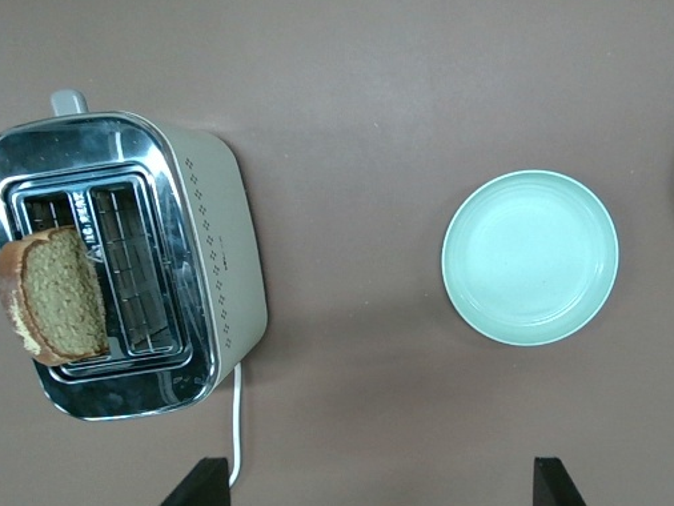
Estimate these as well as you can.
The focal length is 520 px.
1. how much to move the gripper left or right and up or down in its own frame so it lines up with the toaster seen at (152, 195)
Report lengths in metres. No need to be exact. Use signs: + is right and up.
[-0.20, 0.10]
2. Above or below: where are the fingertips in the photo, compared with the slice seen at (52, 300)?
below
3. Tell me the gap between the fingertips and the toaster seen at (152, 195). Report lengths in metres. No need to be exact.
0.33
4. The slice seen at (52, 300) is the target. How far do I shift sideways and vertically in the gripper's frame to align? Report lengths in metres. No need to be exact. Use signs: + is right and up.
[-0.27, 0.02]
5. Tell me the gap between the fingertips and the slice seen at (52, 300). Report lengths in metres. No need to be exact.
0.35
